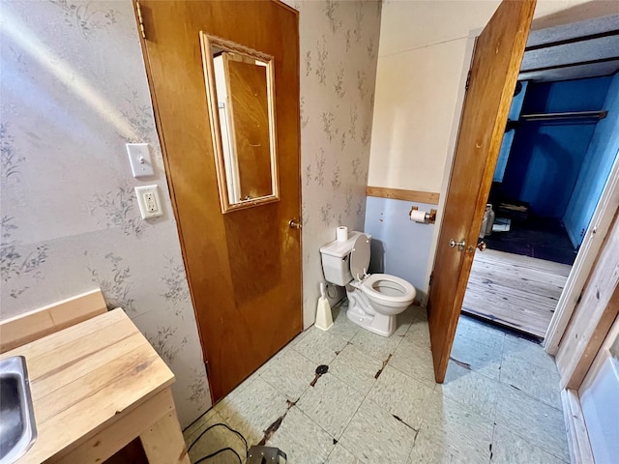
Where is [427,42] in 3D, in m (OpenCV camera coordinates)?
(0.79, -1.27, 1.66)

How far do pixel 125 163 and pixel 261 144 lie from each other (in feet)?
1.99

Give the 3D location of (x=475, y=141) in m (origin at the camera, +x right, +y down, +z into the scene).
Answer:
(0.83, -0.45, 1.24)

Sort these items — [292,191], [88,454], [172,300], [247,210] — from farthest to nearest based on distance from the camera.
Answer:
[292,191] > [247,210] > [172,300] > [88,454]

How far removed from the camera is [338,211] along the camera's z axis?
6.23 ft

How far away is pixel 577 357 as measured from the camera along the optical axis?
132 cm

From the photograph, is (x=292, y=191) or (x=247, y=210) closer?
(x=247, y=210)

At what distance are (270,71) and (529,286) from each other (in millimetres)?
2994

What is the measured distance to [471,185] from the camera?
121cm

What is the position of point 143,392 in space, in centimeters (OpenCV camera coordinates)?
(-38, 37, 57)

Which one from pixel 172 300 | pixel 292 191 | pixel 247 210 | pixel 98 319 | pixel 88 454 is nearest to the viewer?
pixel 88 454

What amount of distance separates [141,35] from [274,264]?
111cm

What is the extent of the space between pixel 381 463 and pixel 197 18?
1948 mm

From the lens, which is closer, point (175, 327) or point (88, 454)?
point (88, 454)

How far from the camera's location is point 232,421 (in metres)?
1.26

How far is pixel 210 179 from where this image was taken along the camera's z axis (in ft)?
3.47

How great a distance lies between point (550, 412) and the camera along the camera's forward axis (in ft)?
4.22

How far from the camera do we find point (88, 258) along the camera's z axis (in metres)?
0.81

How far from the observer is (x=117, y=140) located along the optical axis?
803 mm

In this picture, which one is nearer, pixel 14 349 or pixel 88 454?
pixel 88 454

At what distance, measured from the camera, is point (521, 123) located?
441 cm

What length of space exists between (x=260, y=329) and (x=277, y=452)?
0.58m

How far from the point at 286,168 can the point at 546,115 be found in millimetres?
4926
